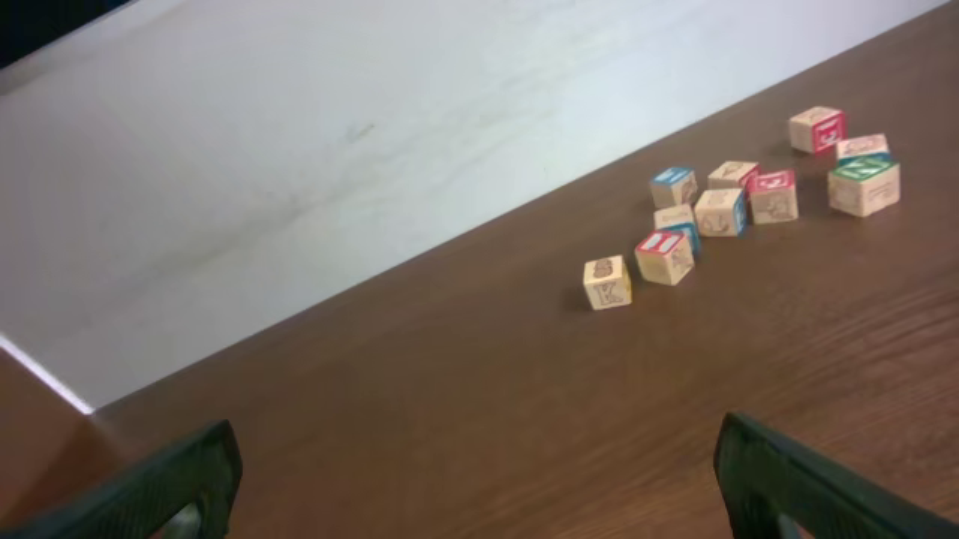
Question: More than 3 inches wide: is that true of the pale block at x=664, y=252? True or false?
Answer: false

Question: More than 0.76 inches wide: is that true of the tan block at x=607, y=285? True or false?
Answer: true

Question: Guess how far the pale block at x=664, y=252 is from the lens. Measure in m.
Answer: 0.371 meters

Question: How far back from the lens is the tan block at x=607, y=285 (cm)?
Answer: 37.8 centimeters

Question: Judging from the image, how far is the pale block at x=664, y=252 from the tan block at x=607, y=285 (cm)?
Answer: 5.0 centimeters

